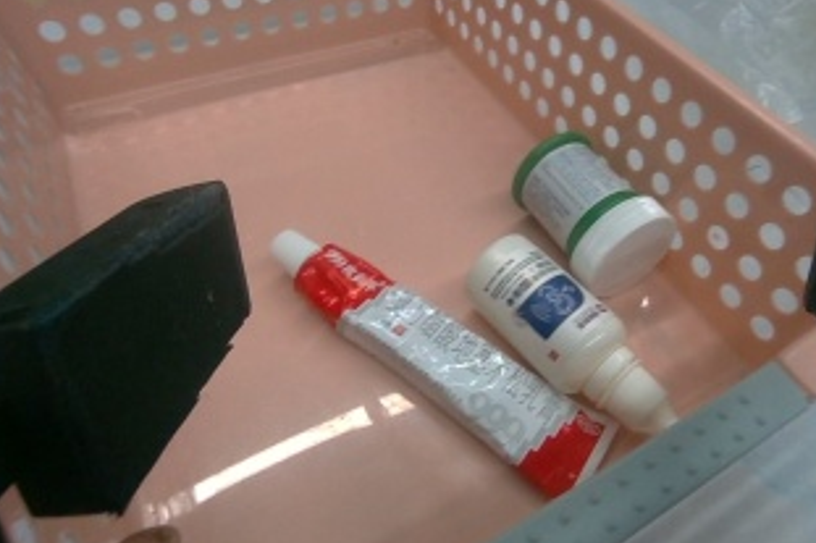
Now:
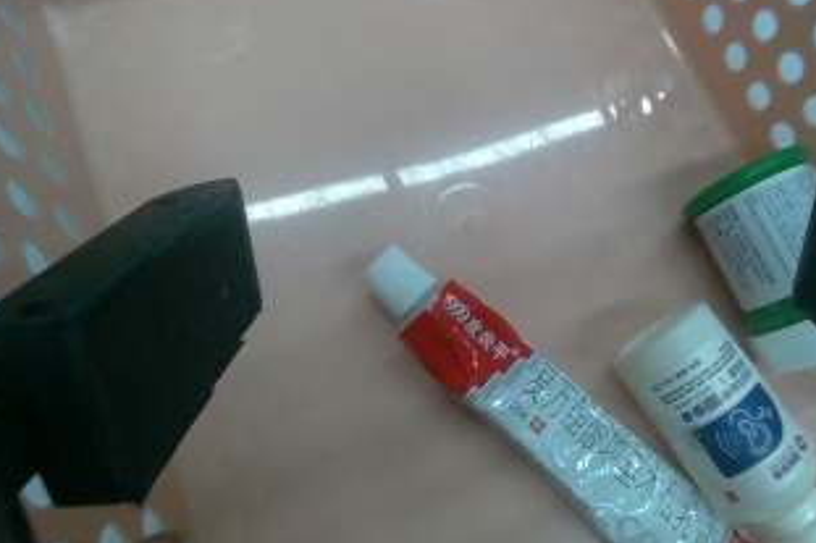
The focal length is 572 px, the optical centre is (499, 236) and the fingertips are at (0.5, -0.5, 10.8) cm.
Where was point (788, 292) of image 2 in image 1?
[579, 216]
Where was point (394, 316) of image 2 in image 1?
[291, 275]
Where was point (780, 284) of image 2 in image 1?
[573, 213]
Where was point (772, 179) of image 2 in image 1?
[557, 150]
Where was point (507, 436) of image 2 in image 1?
[379, 350]
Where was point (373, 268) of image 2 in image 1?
[274, 244]
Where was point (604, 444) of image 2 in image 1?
[456, 344]
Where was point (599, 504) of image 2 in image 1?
[453, 384]
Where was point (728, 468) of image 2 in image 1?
[545, 330]
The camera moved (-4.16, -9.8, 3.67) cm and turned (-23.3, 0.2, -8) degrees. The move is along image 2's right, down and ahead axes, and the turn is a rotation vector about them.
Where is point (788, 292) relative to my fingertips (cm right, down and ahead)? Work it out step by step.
Same point in image 1: (579, 216)
Lens distortion: small
Corrected for the turn = (579, 216) rotated by (23.3, -0.2, 8) degrees = (605, -20)
Disparity in y = -20 - 292 = -312 px
Pixels from centre = -20 - 236 = -256 px
Depth = (focal length * move down - pixels from centre * move ahead) / disparity = (572 * (-9.8) - (-256) * 3.67) / (-312) = (-5605.6 - (-939.52)) / (-312) = -4666.08 / (-312) = 15.0 cm
Right of the camera = (x - centre x) * depth / focal length = (788 - 499) * 15.0 / 572 = 7.6 cm
Down from the camera = (y - centre y) * depth / focal length = (292 - 236) * 15.0 / 572 = 1.5 cm
From the fingertips = (right, down, depth) - fingertips = (7.6, 1.5, 15.0) - (0.5, -0.5, 10.8) = (7.1, 2.0, 4.2) cm
Between the fingers? no
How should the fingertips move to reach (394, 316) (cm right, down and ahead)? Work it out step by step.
Same point in image 1: (291, 275)
Lens distortion: small
Corrected for the turn = (291, 275) rotated by (23.3, -0.2, 8) degrees = (288, 2)
Disparity in y = 2 - 316 = -314 px
Pixels from centre = 2 - 236 = -234 px
Depth = (focal length * move down - pixels from centre * move ahead) / disparity = (572 * (-9.8) - (-234) * 3.67) / (-314) = (-5605.6 - (-858.78)) / (-314) = -4746.82 / (-314) = 15.1 cm
Right of the camera = (x - centre x) * depth / focal length = (394 - 499) * 15.1 / 572 = -2.8 cm
Down from the camera = (y - centre y) * depth / focal length = (316 - 236) * 15.1 / 572 = 2.1 cm
From the fingertips = (right, down, depth) - fingertips = (-2.8, 2.1, 15.1) - (0.5, -0.5, 10.8) = (-3.3, 2.6, 4.3) cm
Between the fingers? no
